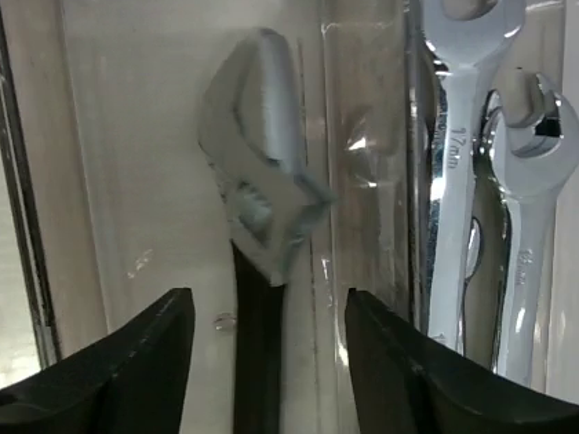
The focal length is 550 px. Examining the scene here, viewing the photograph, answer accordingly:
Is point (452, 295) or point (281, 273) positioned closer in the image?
point (281, 273)

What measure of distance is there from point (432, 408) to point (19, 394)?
0.056 m

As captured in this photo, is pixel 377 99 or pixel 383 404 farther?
pixel 377 99

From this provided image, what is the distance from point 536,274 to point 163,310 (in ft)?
0.432

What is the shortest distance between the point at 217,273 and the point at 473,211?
0.283 ft

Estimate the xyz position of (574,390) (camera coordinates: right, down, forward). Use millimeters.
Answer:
(108, 66, 207)

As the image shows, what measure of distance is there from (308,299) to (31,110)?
3.99 inches

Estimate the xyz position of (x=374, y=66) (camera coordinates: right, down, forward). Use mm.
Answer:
(25, -44, 161)

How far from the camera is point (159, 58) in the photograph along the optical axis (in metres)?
0.155

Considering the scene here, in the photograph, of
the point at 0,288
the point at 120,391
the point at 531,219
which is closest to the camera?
the point at 120,391

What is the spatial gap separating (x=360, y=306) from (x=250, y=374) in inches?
2.37

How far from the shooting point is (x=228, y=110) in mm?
138

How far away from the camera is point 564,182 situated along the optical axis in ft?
0.597

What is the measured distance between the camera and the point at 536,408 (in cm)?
6.8

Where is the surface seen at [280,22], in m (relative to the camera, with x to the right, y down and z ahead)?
(-0.003, -0.057, 0.159)

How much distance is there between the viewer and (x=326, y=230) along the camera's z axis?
174 mm

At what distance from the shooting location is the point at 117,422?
7.9cm

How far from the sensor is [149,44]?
0.154 m

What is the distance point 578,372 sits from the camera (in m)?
0.205

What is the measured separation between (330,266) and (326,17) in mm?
77

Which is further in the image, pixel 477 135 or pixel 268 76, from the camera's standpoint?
pixel 477 135

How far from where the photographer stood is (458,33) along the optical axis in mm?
161

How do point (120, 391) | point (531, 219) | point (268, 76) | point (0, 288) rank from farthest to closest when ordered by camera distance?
1. point (531, 219)
2. point (0, 288)
3. point (268, 76)
4. point (120, 391)
